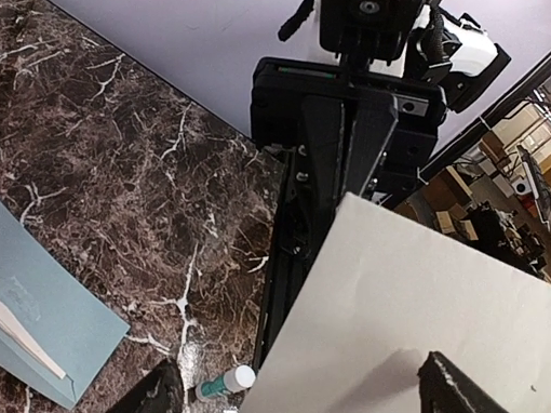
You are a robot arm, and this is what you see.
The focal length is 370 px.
Input: If the gripper is at the image centre, which way, left or right, must it move in the image to get away from the envelope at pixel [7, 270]?
A. left B. right
Output: B
Input: Hit the envelope from its left side, as seen in the image: would it move toward the picture's middle?
A. yes B. no
Output: A
